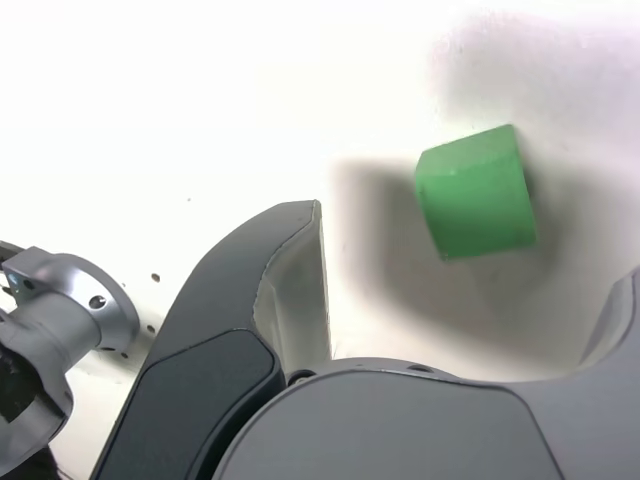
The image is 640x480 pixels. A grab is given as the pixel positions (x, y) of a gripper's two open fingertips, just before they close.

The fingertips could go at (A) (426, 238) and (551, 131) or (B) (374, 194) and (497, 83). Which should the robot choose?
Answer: A

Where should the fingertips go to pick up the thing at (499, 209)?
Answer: [[408, 201], [552, 166]]

